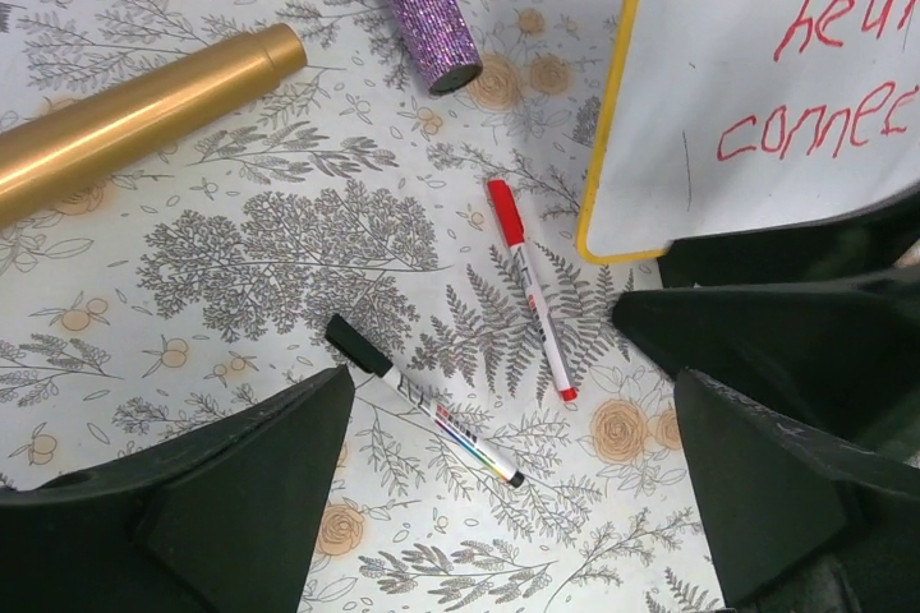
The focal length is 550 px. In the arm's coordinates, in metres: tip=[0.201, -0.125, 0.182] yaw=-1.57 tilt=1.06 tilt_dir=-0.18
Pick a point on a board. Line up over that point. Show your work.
Board: at (789, 105)
Where the gripper would land: (423, 391)
Gap right in the image: about 0.186 m
Gap up in the image: about 0.159 m
Image right, in the arm's axes = (cos(yaw), sin(yaw)) = (cos(-1.57), sin(-1.57)) = (0.001, -1.000)
Image up, in the arm's axes = (-sin(yaw), cos(yaw)) = (1.000, 0.001)
Move = gap right * image right + gap up * image up = 0.186 * (0.001, -1.000) + 0.159 * (1.000, 0.001) = (0.159, -0.186) m
Goal = tip + move = (0.201, -0.125) + (0.159, -0.186) = (0.360, -0.311) m
Length of the move = sqrt(0.159^2 + (-0.186)^2) = 0.245 m
Lined up before the move (within 0.02 m)? 0.245 >= 0.02, so no
